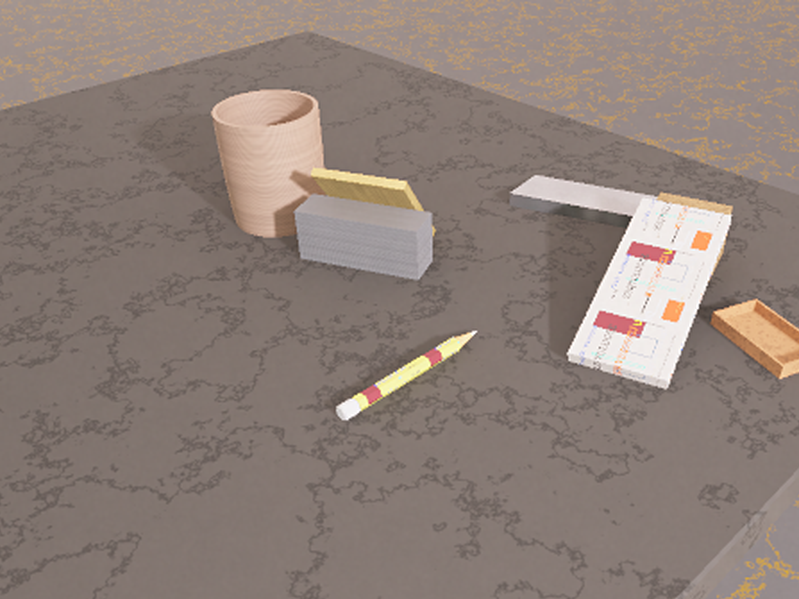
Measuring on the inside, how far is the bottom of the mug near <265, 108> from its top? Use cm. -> 8.6cm
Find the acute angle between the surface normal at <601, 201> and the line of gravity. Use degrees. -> 9°
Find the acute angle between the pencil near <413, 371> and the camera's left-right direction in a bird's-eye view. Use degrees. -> 42°
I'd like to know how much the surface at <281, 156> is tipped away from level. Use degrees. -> 89°
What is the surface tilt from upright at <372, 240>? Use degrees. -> 0°
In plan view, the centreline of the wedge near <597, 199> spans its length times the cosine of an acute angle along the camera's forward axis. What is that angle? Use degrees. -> 61°
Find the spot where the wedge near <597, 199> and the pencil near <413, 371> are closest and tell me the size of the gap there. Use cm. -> 18.8cm
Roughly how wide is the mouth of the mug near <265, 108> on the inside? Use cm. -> 7.5cm
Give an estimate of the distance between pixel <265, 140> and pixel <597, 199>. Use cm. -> 27.8cm
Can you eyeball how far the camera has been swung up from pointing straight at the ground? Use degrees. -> 57°
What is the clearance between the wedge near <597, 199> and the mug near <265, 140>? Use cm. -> 15.6cm
